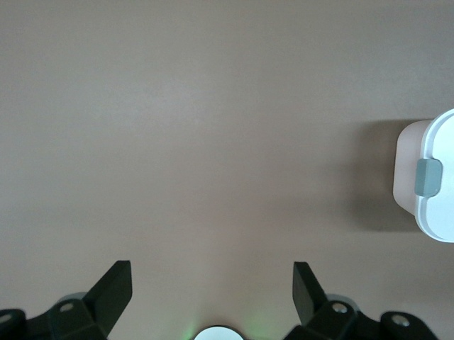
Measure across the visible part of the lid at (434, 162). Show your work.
Actual span ≈ 20.9 cm
Edges: (434, 120), (434, 238)
Span in pixels = 238 - 120 = 118 px
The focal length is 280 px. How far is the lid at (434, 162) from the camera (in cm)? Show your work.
Distance from the camera = focal length × actual span / span in pixels = 280 × 20.9 / 118 = 49.6 cm
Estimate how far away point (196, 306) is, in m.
0.701
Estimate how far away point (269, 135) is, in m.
0.620
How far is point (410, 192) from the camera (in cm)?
52.8
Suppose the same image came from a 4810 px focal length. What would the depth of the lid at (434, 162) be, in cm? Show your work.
Distance from the camera = focal length × actual span / span in pixels = 4810 × 20.9 / 118 = 851.9 cm
